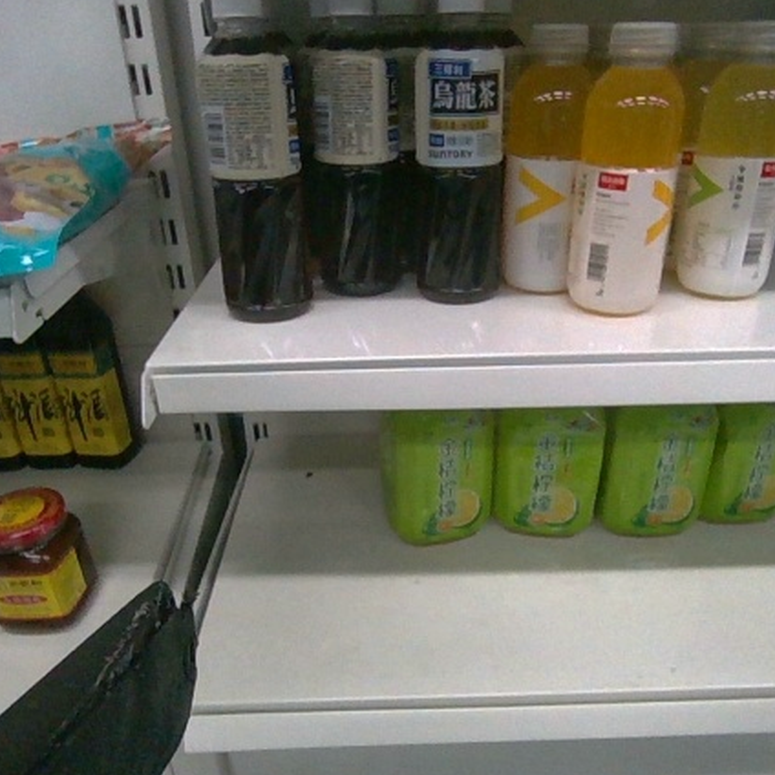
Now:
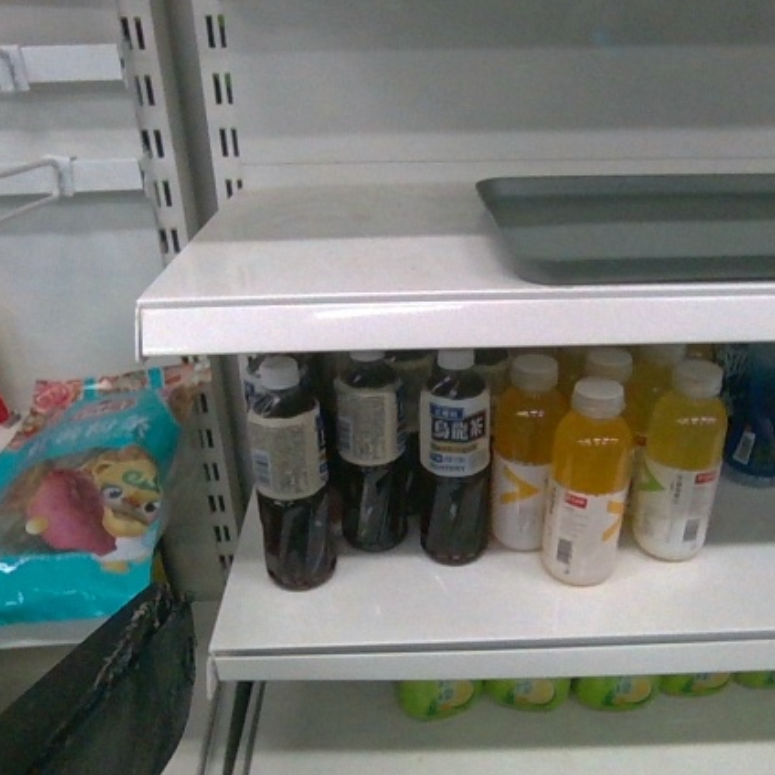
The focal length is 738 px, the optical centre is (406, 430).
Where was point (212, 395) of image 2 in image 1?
[174, 167]
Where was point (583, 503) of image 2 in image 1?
[623, 183]
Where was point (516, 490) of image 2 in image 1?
[535, 200]
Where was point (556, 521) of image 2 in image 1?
[587, 222]
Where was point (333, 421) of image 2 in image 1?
[308, 116]
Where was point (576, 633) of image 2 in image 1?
[614, 350]
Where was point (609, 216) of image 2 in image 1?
out of view
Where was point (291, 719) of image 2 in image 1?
[266, 542]
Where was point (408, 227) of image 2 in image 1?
out of view
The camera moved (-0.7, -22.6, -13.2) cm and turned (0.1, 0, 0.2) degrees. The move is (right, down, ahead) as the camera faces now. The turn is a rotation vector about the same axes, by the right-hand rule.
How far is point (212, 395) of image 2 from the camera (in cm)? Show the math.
Match in image 1: (174, 167)
Lens distortion: small
Corrected for the turn = (174, 167) rotated by (-0.1, 0, -0.2) degrees = (173, 169)
Parallax in y = 169 − 395 = -226 px
Pixels from centre = 169 − 430 = -261 px
Depth = (focal length × move down − pixels from centre × move ahead) / parallax = (738 × (-22.6) − (-261) × (-13.2)) / (-226) = (-16678.8 − 3445.2) / (-226) = -20124 / (-226) = 89.0 cm
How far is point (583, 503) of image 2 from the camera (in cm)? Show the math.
Match in image 1: (623, 183)
Lens distortion: small
Corrected for the turn = (623, 183) rotated by (-0.1, 0, -0.2) degrees = (622, 184)
Parallax in y = 184 − 503 = -319 px
Pixels from centre = 184 − 430 = -246 px
Depth = (focal length × move down − pixels from centre × move ahead) / parallax = (738 × (-22.6) − (-246) × (-13.2)) / (-319) = (-16678.8 − 3247.2) / (-319) = -19926 / (-319) = 62.5 cm
